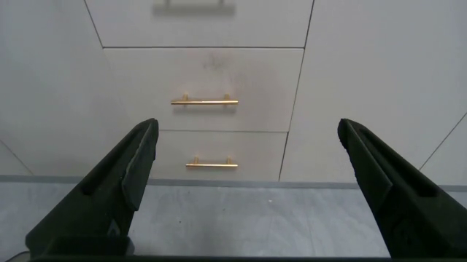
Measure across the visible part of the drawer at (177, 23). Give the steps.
Real size ≈ 40.6 cm
Edges: (94, 23), (308, 23)
Size in pixels = 308 - 94 = 214 px
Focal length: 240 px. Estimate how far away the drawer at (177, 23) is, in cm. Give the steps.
Depth = focal length × real size / size in pixels = 240 × 40.6 / 214 = 45.5 cm
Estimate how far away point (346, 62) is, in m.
0.498
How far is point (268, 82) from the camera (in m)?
0.536
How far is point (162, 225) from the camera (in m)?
0.711
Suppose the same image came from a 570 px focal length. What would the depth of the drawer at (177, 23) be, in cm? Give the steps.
Depth = focal length × real size / size in pixels = 570 × 40.6 / 214 = 108.1 cm
